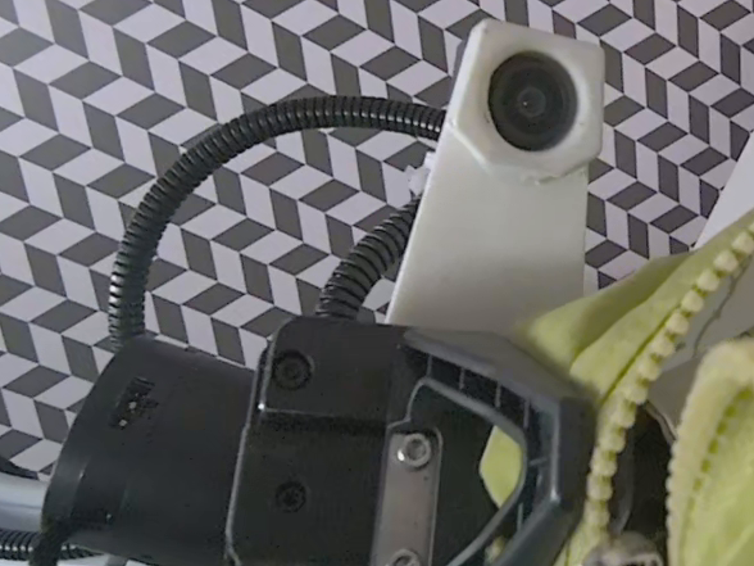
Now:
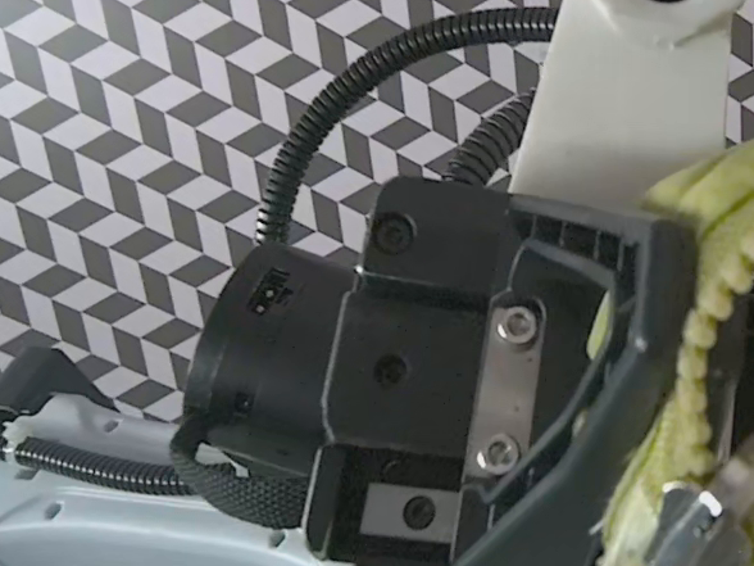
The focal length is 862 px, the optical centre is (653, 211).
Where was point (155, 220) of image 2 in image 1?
[15, 266]
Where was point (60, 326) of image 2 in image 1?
out of view
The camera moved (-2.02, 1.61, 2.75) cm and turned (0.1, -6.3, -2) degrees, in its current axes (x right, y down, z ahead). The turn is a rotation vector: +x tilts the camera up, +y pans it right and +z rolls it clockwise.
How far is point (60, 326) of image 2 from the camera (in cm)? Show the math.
Match in image 1: out of view, so can't triangulate
Depth by eye ≈ 59.2 cm
